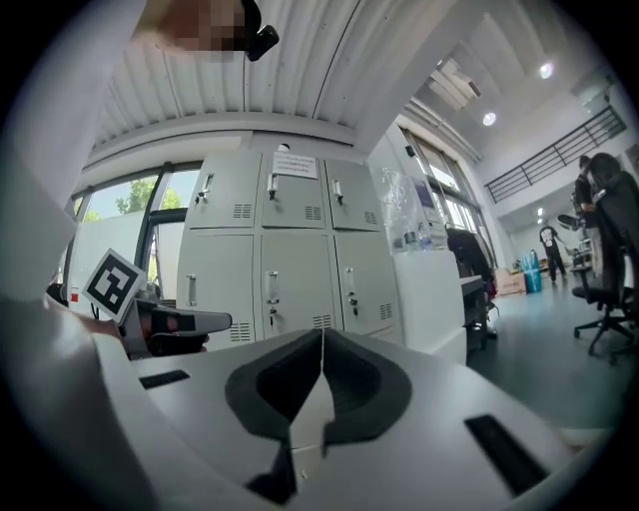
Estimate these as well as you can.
<question>The surface at (x=303, y=149) is further than the surface at (x=343, y=296) by how much?
a. 385mm
b. 746mm</question>
<answer>b</answer>
<question>What is the distance between the camera and the surface at (x=253, y=142)?
a. 1961mm
b. 1179mm
c. 709mm</question>
<answer>b</answer>
<question>Which is the more faraway one, the surface at (x=278, y=139) or the surface at (x=433, y=232)?
a. the surface at (x=278, y=139)
b. the surface at (x=433, y=232)</question>
<answer>b</answer>
<question>Distance, the surface at (x=278, y=139) to the surface at (x=433, y=232)?
a. 7384mm
b. 2017mm
c. 3859mm</question>
<answer>b</answer>
<question>Distance from camera to the surface at (x=201, y=287): does it exceed 1100mm?
a. Yes
b. No</question>
<answer>b</answer>
<question>What's the distance to the surface at (x=299, y=291) from the camera position?
a. 1008mm
b. 525mm</question>
<answer>b</answer>
